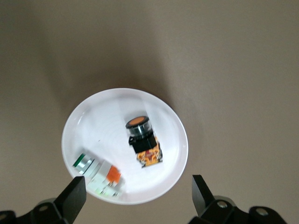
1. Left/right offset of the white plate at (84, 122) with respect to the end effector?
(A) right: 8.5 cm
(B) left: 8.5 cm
B
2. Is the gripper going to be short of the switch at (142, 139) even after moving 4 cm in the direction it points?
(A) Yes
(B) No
A
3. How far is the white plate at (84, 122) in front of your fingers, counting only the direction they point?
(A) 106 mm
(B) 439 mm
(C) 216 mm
A
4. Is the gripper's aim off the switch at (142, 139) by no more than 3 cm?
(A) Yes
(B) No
A
